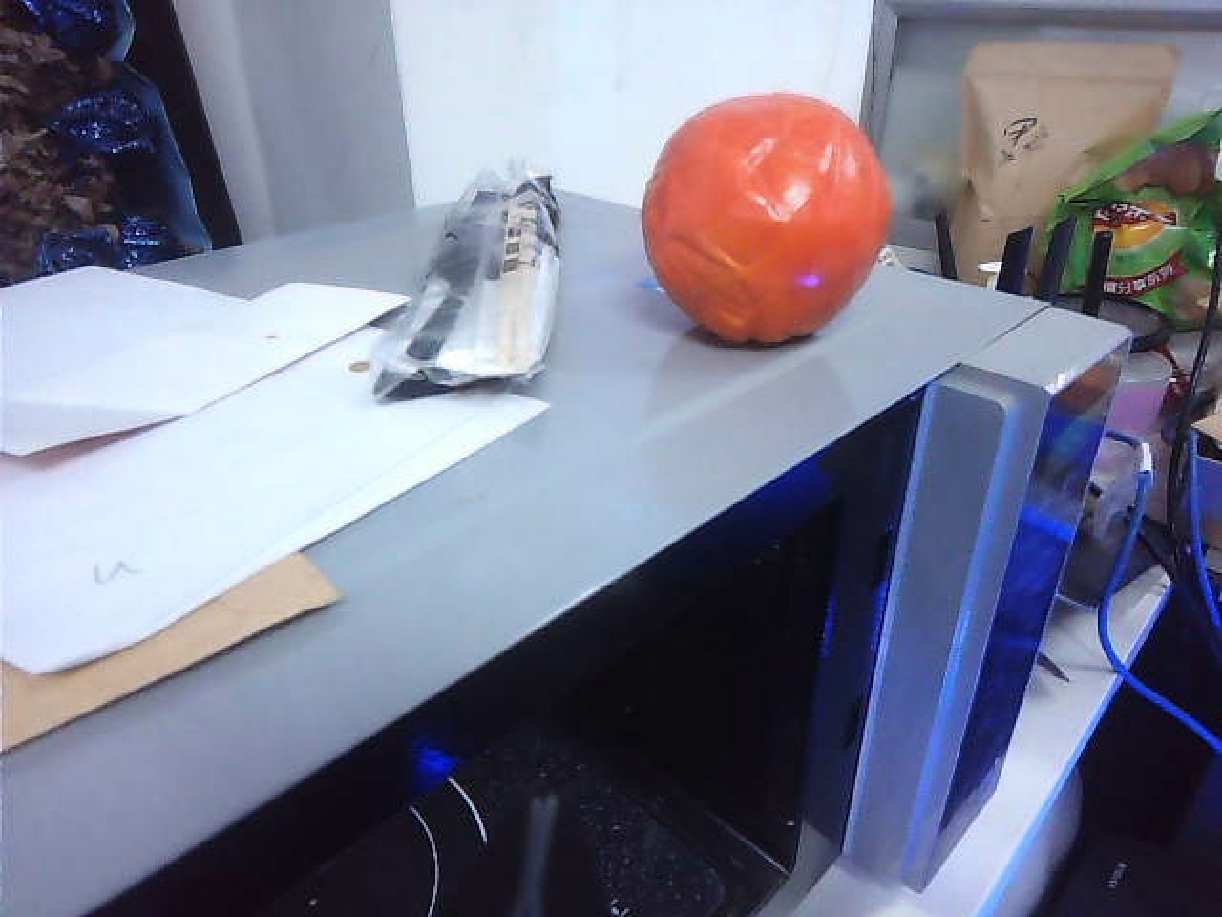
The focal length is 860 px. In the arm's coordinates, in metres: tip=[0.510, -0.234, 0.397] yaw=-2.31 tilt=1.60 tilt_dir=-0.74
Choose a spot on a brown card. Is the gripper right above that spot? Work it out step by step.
Brown card: at (41, 702)
Spot straight below the gripper: below the image
Offset right in the image ~ -0.089 m
Offset up in the image ~ 0.041 m
Image right, in the arm's axes = (cos(yaw), sin(yaw)) = (cos(-2.31), sin(-2.31)) = (-0.674, -0.739)
Image up, in the arm's axes = (-sin(yaw), cos(yaw)) = (0.739, -0.674)
Move = offset right * image right + offset up * image up = -0.089 * (-0.674, -0.739) + 0.041 * (0.739, -0.674) = (0.090, 0.038) m
New position = tip + move = (0.510, -0.234) + (0.090, 0.038) = (0.600, -0.196) m
Length of the move = sqrt(0.090**2 + 0.038**2) = 0.098 m
Lined up (within 0.02 m)? 0.098 >= 0.02, so no
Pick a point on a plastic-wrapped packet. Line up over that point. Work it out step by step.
Plastic-wrapped packet: at (478, 323)
Spot straight below the gripper: below the image
Offset right in the image ~ -0.039 m
Offset up in the image ~ 0.190 m
Image right, in the arm's axes = (cos(yaw), sin(yaw)) = (cos(-2.31), sin(-2.31)) = (-0.674, -0.739)
Image up, in the arm's axes = (-sin(yaw), cos(yaw)) = (0.739, -0.674)
Move = offset right * image right + offset up * image up = -0.039 * (-0.674, -0.739) + 0.190 * (0.739, -0.674) = (0.167, -0.099) m
New position = tip + move = (0.510, -0.234) + (0.167, -0.099) = (0.677, -0.333) m
Length of the move = sqrt(0.167**2 + (-0.099)**2) = 0.194 m
Lined up to begin with (within 0.02 m)? 0.194 >= 0.02, so no
